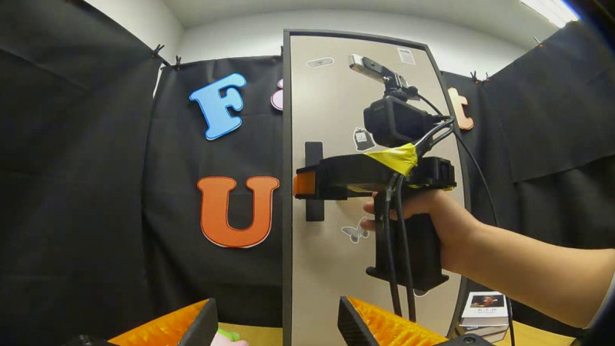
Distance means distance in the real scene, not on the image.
1. From the spot at column 477, row 194, how far is the spot at column 264, row 64?
~112.4 cm
2. From where the camera sits, does the spot at column 477, row 194 lie nearer than the spot at column 331, row 114? True or false?
False
3. In the actual world, the spot at column 232, row 168 is how far from the spot at column 172, row 256?
~44.9 cm
4. What's the straight distance from the spot at column 352, row 107 over to the spot at column 331, row 114?
~4.4 cm
5. depth from camera for the spot at column 352, row 107
~43.1 cm
